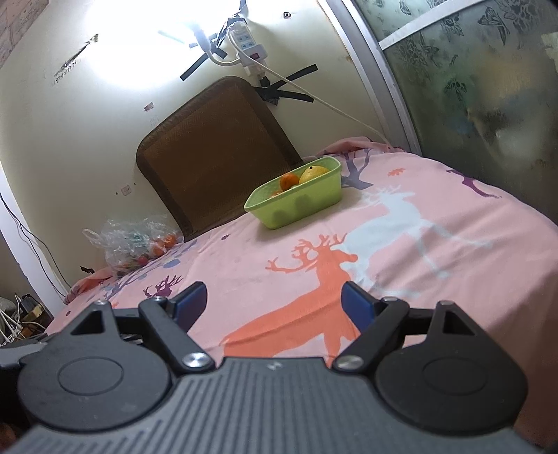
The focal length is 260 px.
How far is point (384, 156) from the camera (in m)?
0.46
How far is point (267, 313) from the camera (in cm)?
24.9
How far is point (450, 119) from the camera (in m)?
0.41
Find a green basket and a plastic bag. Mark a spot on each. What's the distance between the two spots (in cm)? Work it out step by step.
Green basket: pixel (320, 192), depth: about 39.0 cm
Plastic bag: pixel (130, 244), depth: about 65.8 cm
Difference in the image plane: about 48.7 cm
Depth difference = 65.8 - 39.0 = 26.8 cm
Distance = sqrt(difference in the image plane^2 + depth difference^2) = sqrt(48.7^2 + 26.8^2) = 55.6 cm
